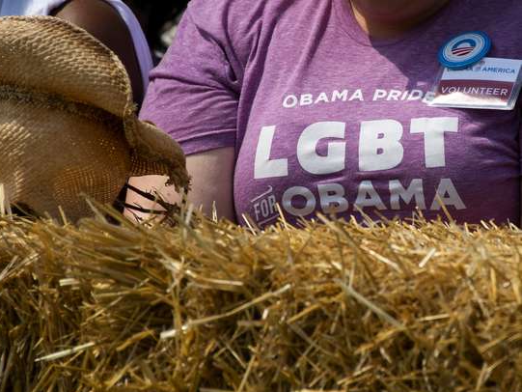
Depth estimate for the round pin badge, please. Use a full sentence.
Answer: In camera coordinates, the round pin badge has a depth of 149 centimetres.
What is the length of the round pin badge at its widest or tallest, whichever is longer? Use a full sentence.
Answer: Measured end to end, the round pin badge is approximately 6 centimetres.
